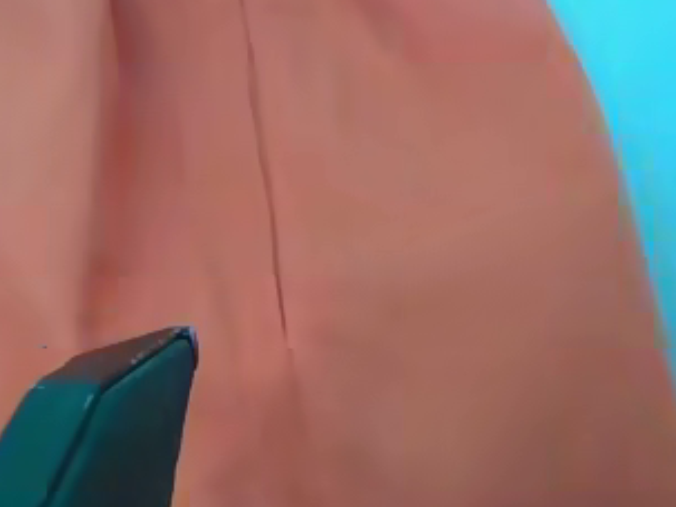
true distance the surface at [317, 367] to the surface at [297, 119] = 0.056m.
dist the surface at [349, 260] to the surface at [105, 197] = 0.049m.
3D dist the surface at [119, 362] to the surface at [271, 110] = 0.101m.
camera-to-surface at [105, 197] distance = 0.171m.
